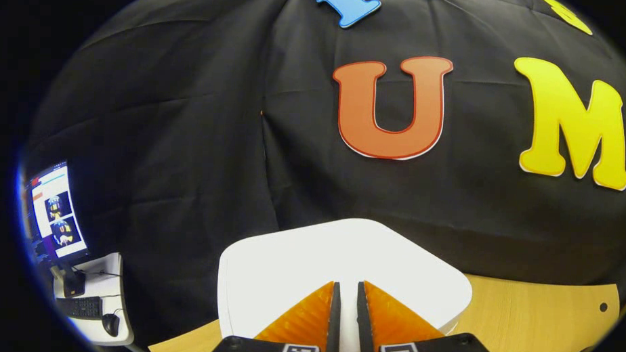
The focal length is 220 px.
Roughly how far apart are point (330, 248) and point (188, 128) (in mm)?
640

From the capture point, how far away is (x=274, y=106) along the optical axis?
0.719 m

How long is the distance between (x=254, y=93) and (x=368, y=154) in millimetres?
470

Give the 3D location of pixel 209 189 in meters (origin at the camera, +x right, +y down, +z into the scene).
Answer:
(-0.354, 0.040, 0.674)

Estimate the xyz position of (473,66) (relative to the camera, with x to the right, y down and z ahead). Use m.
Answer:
(0.324, -0.292, 0.316)

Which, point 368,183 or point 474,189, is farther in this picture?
point 368,183

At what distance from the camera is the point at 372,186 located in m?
0.530

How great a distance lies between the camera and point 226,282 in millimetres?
171

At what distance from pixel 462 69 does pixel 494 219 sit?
0.388 metres

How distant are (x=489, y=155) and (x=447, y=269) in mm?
338

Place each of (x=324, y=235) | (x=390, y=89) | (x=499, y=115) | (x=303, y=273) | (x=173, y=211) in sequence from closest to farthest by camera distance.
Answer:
(x=303, y=273)
(x=324, y=235)
(x=499, y=115)
(x=390, y=89)
(x=173, y=211)

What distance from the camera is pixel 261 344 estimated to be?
0.198 ft

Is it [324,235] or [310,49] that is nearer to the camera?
[324,235]

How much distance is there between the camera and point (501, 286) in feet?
1.061

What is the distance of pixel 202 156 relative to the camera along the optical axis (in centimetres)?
64.9

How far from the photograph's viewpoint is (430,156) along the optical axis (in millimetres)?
422

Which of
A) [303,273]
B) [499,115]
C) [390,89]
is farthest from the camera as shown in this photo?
[390,89]

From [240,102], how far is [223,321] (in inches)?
28.03

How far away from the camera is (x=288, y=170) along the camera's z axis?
2.400 ft

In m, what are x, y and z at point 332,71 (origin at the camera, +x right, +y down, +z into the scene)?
(0.040, -0.344, 0.559)

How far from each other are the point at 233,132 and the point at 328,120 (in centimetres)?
32.3

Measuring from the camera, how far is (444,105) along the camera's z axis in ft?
1.256

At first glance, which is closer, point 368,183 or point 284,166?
point 368,183
